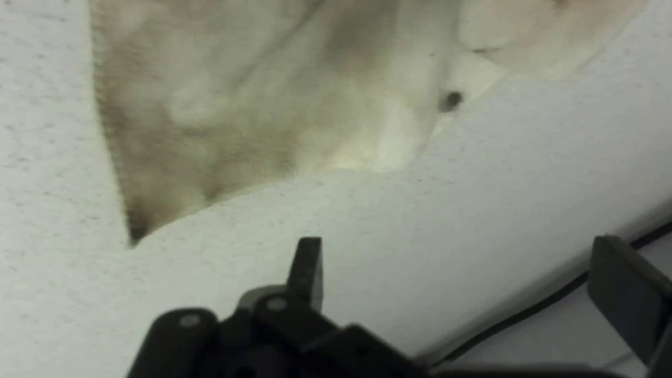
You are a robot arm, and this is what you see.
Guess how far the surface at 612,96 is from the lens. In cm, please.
about 31.8 cm
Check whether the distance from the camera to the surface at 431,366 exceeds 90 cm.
no
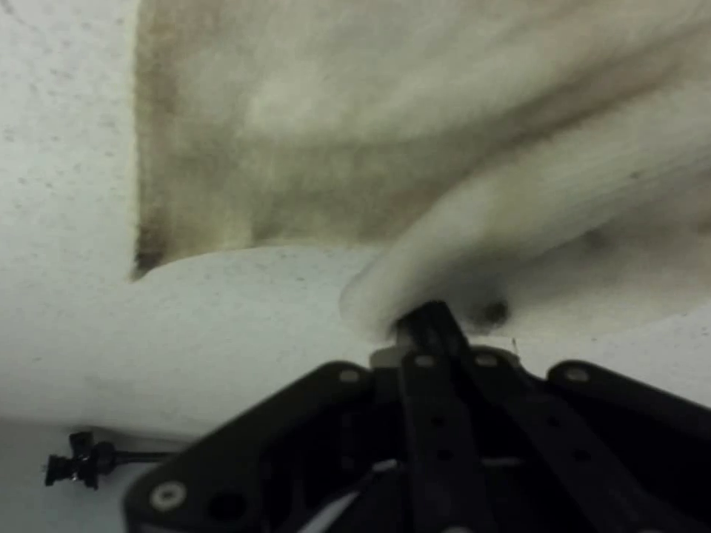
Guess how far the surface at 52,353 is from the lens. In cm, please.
about 33.8 cm
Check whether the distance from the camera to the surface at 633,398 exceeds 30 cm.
no
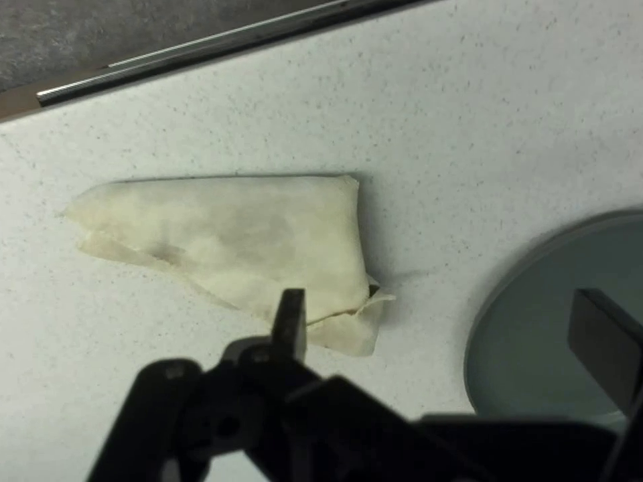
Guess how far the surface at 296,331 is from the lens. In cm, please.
about 13.1 cm
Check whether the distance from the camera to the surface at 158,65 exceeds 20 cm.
yes
